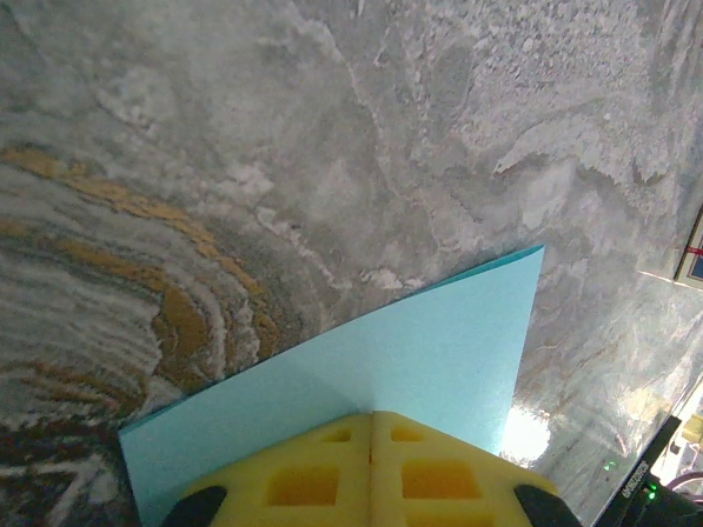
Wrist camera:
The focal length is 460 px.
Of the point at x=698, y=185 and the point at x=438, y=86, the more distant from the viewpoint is the point at x=698, y=185.
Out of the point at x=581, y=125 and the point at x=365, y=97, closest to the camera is the point at x=365, y=97.
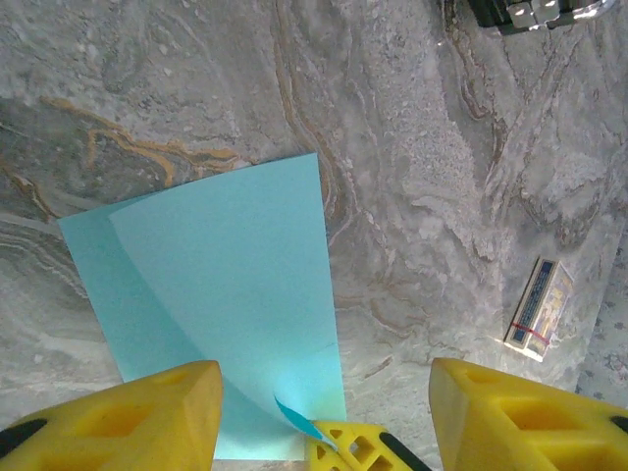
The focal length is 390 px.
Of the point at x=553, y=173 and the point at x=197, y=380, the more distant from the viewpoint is the point at x=553, y=173.
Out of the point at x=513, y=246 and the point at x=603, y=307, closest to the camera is the point at x=513, y=246.
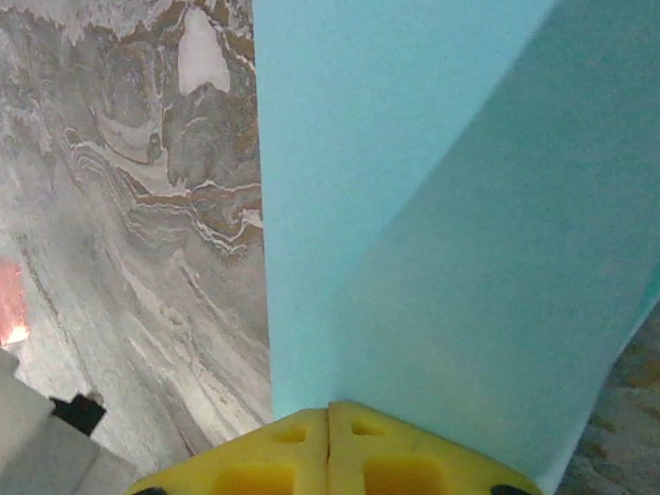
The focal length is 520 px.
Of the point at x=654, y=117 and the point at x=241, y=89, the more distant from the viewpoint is the point at x=241, y=89.
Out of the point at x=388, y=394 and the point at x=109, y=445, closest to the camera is the point at x=388, y=394.
